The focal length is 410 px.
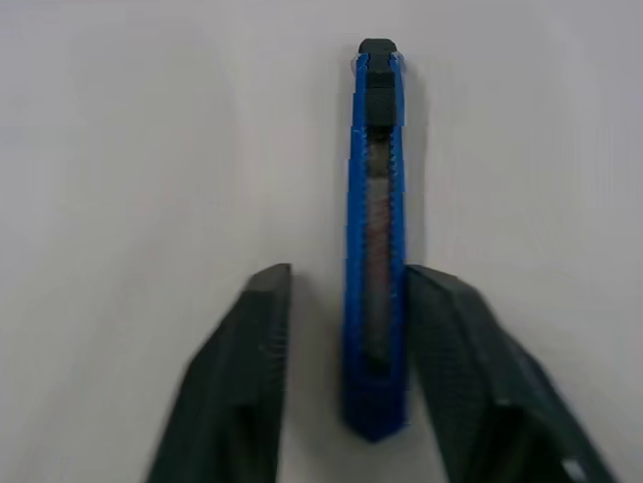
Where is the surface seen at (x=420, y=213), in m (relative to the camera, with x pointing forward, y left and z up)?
(0.102, -0.025, 0.007)

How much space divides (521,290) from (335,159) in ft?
0.18

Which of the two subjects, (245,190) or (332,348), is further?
(245,190)

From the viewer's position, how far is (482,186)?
4.17 inches

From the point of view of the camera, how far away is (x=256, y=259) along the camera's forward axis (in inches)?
3.98

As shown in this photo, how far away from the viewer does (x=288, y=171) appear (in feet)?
0.36

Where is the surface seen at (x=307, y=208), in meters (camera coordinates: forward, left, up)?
(0.105, 0.004, 0.009)

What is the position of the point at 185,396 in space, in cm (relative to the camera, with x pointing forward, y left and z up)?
(6.4, 2.2, -2.5)

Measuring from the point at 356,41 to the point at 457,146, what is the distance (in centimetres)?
4.6

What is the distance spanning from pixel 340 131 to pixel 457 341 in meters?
0.07

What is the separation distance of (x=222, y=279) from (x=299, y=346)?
2.6 centimetres

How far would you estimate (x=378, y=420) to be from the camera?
91 millimetres

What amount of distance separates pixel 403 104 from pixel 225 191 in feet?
0.18

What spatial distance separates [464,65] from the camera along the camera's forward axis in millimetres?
120

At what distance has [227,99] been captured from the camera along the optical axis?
0.12 meters

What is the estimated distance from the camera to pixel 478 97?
116mm

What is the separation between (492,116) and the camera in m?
0.11

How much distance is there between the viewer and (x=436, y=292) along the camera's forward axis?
0.287ft

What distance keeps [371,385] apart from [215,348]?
0.04m

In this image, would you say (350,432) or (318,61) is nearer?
(350,432)
